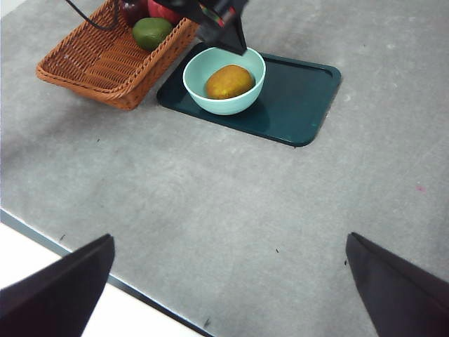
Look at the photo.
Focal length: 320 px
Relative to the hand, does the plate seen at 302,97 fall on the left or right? right
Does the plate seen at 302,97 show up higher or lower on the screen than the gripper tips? Higher.
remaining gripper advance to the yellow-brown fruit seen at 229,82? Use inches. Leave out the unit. 14.5
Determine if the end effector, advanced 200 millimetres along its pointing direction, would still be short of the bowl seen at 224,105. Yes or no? Yes.
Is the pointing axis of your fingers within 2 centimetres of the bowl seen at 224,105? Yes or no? Yes.
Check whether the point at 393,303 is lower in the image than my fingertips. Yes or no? Yes.
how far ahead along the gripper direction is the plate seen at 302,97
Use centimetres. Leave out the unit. 38.3
